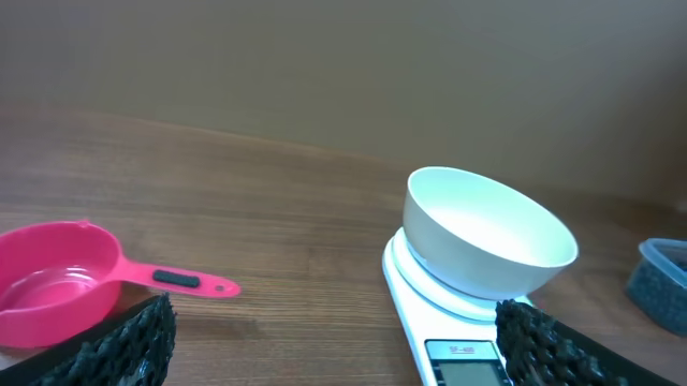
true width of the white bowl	5.4 inches
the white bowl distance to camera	15.4 inches
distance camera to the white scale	12.1 inches
